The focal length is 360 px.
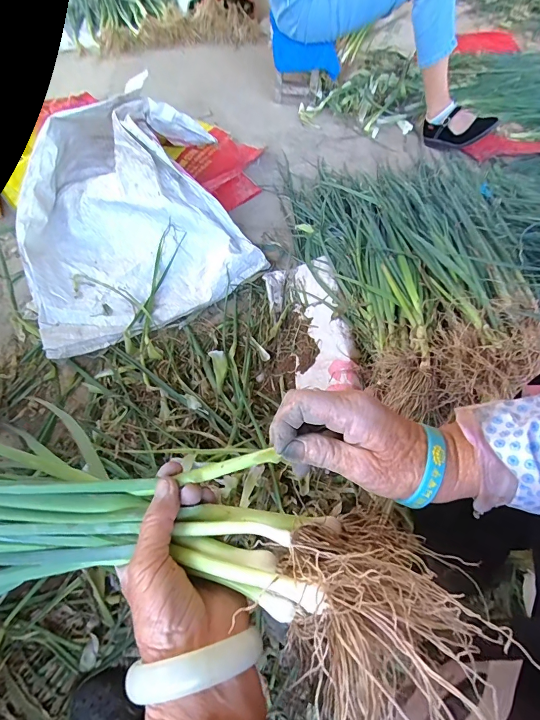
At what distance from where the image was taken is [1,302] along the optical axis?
2.831 ft

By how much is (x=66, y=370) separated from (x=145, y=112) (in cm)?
69.9

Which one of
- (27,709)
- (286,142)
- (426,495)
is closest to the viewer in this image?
(426,495)

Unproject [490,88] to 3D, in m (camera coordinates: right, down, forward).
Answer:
(0.762, -0.937, 1.255)

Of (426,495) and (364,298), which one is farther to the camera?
(364,298)

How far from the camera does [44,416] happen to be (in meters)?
0.736

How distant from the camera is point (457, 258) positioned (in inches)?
27.25

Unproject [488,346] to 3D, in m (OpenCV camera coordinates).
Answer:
(0.356, -0.022, 0.592)

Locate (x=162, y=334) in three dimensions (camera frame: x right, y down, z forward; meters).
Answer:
(-0.243, -0.058, 0.824)

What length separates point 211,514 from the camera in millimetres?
252

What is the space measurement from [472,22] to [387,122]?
2.790 ft

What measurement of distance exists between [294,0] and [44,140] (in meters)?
0.784

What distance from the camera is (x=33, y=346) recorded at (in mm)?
802

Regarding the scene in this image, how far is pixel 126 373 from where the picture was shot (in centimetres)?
77.8

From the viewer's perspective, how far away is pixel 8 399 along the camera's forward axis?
741 millimetres

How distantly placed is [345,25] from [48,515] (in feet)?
4.745

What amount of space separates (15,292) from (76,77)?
110.9cm

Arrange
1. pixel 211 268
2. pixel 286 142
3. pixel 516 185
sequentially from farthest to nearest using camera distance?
pixel 286 142 → pixel 516 185 → pixel 211 268

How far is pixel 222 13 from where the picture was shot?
143.6 centimetres

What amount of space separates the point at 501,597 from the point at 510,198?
99.0cm

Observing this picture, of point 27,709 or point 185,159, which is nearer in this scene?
point 27,709

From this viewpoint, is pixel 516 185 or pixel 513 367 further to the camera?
pixel 516 185

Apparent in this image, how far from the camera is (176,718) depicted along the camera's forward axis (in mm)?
183
